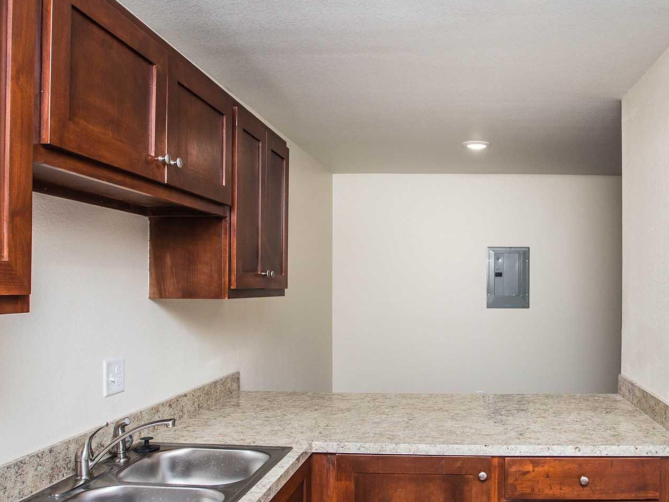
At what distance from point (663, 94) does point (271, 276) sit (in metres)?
1.66

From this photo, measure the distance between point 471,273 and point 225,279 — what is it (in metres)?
2.82

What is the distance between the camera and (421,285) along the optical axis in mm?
4690

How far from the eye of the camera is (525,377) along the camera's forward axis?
4.49m

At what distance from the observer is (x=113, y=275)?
213cm

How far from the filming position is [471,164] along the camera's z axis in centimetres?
428

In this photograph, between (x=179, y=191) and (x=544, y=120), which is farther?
(x=544, y=120)

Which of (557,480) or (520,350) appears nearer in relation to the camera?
(557,480)

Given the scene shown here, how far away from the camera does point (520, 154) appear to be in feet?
12.7

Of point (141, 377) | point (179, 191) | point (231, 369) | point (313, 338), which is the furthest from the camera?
point (313, 338)

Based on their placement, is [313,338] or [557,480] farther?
[313,338]

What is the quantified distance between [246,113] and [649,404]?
6.18 ft

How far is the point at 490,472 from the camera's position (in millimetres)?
1945

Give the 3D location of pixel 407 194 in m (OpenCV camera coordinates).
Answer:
(0.59, -0.43, 4.73)

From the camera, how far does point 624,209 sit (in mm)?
2629

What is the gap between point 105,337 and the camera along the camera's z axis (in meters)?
2.08

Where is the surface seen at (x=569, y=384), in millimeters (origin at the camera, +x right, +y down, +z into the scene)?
(1820, 1037, 4430)

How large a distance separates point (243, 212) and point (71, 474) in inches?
38.3

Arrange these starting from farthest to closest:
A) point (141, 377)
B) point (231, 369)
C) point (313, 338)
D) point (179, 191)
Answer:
1. point (313, 338)
2. point (231, 369)
3. point (141, 377)
4. point (179, 191)

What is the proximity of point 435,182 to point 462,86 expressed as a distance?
7.01ft

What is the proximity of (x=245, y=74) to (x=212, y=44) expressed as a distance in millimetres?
321

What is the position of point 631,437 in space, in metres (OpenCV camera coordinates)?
(1.02, 0.64, 1.92)

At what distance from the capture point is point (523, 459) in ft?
6.30
